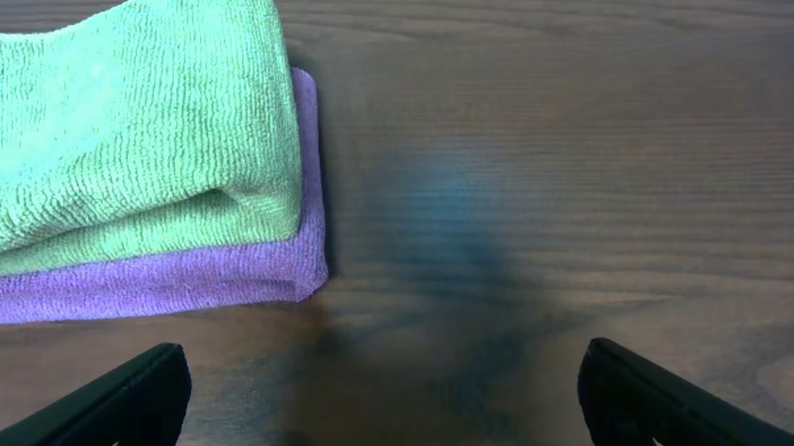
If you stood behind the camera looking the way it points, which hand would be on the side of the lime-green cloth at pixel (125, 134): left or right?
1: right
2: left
2: left
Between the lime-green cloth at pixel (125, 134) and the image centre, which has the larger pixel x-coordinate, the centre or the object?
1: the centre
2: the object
1: the centre
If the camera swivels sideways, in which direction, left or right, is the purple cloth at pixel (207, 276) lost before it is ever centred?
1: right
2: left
1: right
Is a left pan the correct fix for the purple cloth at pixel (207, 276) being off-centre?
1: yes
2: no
1: yes
